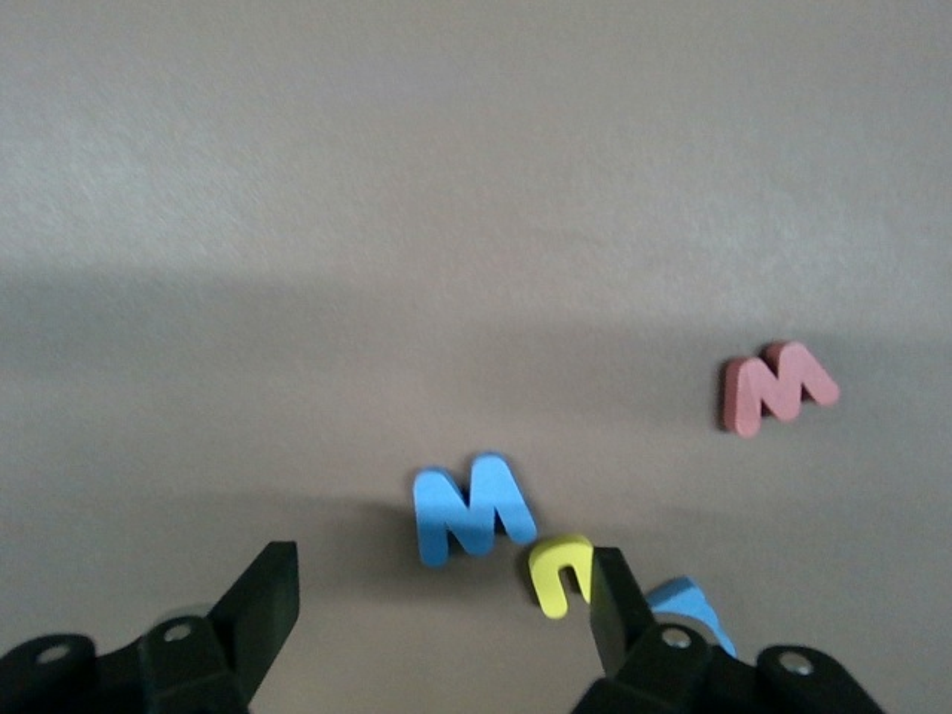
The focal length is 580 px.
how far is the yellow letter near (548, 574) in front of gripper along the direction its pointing Around 24mm
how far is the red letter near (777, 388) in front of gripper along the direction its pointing Around 25mm
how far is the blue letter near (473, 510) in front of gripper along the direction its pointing Around 22mm
